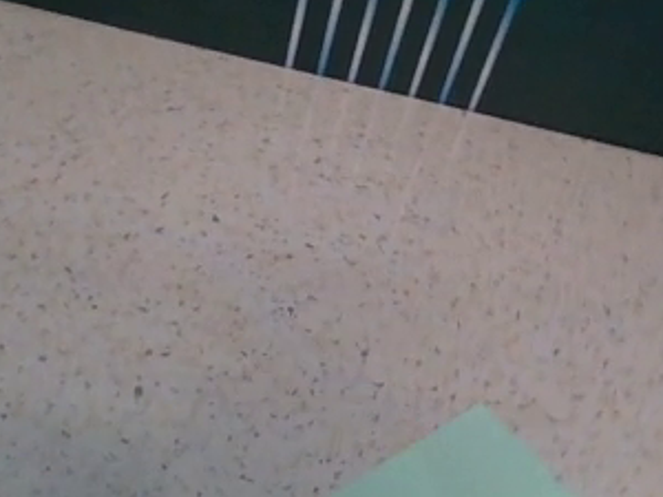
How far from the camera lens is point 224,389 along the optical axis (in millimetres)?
333

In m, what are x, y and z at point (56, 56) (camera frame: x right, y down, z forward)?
(-0.146, -0.101, 0.471)

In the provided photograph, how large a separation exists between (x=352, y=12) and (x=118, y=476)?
0.975 feet

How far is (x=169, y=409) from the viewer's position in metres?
0.320

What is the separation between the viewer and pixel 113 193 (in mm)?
402

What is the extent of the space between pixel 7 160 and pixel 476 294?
0.225m

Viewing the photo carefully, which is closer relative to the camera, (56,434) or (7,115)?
(56,434)

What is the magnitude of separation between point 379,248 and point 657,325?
5.63 inches

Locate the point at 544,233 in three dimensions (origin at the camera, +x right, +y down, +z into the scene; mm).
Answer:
(112, -8, 452)

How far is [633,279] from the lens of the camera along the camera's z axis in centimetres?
44.0

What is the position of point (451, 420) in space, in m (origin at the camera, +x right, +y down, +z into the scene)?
(0.049, 0.071, 0.346)

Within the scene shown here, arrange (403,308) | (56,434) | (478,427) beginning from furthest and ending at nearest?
1. (403,308)
2. (478,427)
3. (56,434)

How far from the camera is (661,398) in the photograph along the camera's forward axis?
381 millimetres

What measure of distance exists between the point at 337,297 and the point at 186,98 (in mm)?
154

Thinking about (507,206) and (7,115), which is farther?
(507,206)

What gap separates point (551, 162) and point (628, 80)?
0.065 meters

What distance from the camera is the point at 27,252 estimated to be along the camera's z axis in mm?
364

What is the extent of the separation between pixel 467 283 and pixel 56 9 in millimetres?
280

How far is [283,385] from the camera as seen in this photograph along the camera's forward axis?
34.1cm

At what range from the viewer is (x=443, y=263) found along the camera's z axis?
41.6cm

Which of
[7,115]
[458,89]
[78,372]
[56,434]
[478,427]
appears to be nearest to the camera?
[56,434]

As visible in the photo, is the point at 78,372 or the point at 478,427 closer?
the point at 78,372

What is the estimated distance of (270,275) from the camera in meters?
0.385
